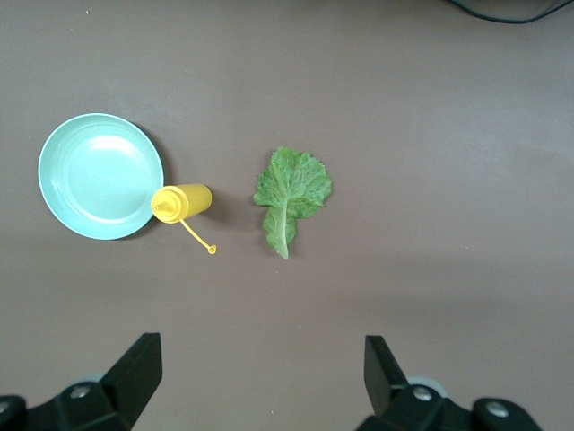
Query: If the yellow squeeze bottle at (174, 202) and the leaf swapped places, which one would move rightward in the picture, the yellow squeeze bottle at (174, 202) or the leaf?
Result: the yellow squeeze bottle
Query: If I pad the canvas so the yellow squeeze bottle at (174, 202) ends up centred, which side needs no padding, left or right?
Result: right
